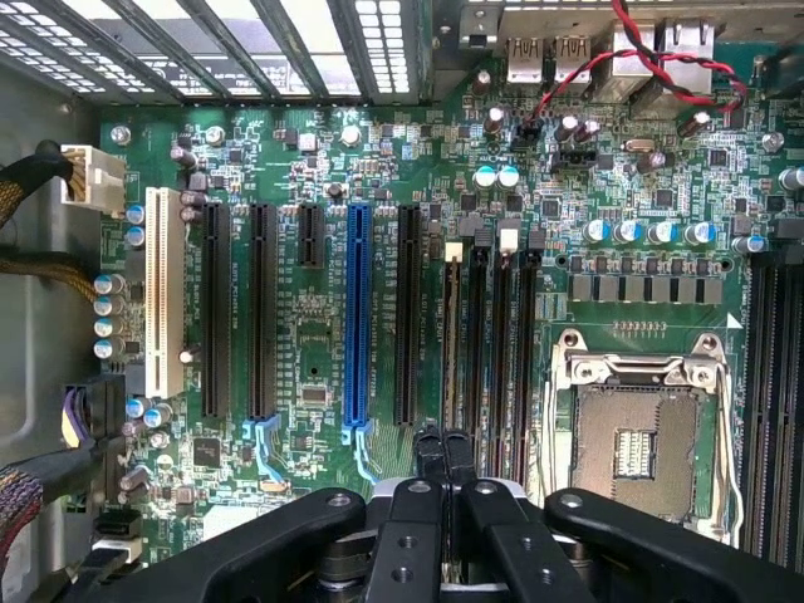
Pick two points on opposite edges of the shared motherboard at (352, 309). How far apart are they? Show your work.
True span: about 27.0 cm
Edge pixels: (100, 318), (750, 297)
Span in the image = sqrt((750 - 100)^2 + (318 - 297)^2) = 650 px
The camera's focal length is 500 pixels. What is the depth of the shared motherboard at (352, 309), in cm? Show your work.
Depth = focal length * true span / span in the image = 500 * 27.0 / 650 = 20.8 cm
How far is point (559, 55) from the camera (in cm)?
18.4
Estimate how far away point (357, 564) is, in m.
0.10
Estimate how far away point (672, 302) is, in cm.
19.7
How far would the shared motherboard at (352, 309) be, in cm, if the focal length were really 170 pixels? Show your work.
Depth = focal length * true span / span in the image = 170 * 27.0 / 650 = 7.1 cm
